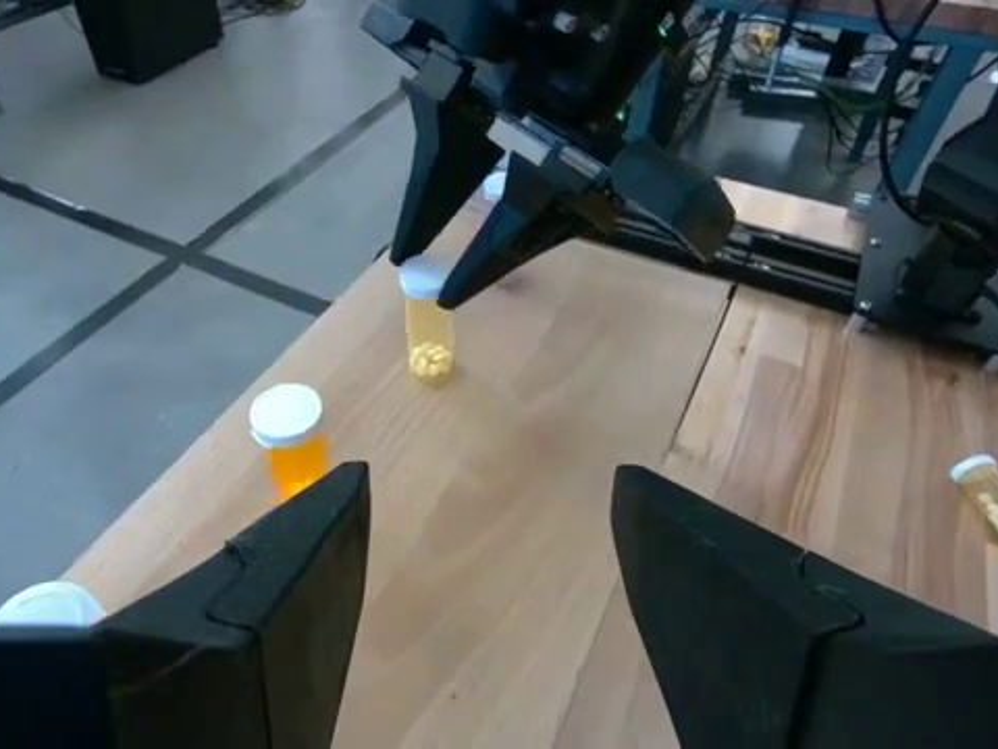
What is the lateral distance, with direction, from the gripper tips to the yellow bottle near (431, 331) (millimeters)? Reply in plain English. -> The lateral move that lines the hand up with the yellow bottle near (431, 331) is 16 millimeters left.
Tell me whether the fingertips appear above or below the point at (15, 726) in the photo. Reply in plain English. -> In the photo, the fingertips are above the point at (15, 726).
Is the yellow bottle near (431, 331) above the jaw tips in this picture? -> Yes.
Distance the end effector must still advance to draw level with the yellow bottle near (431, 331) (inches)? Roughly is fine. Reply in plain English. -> The approach-axis offset between the TCP and the yellow bottle near (431, 331) is 9 inches.
